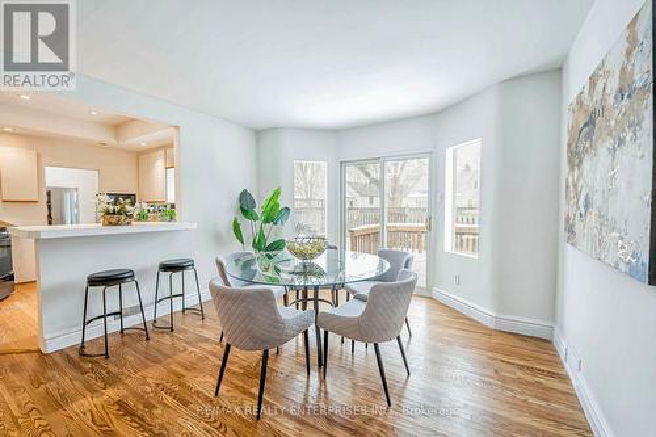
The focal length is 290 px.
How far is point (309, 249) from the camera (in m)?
2.574
